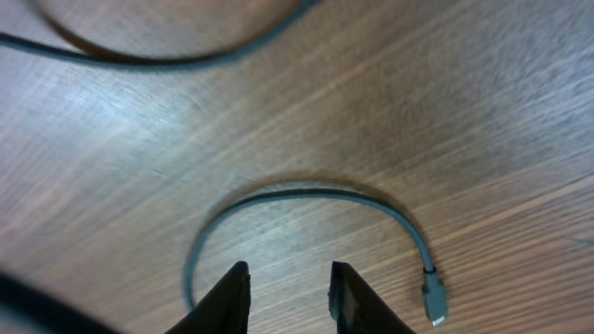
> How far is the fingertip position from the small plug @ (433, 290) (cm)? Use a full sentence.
The distance from the fingertips to the small plug @ (433, 290) is 10.5 centimeters.
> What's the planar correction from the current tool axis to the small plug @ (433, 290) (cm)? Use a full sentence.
In the gripper's own frame, pointing the fingers straight at the small plug @ (433, 290) calls for a shift of 7.5 centimeters right and 5.7 centimeters down.
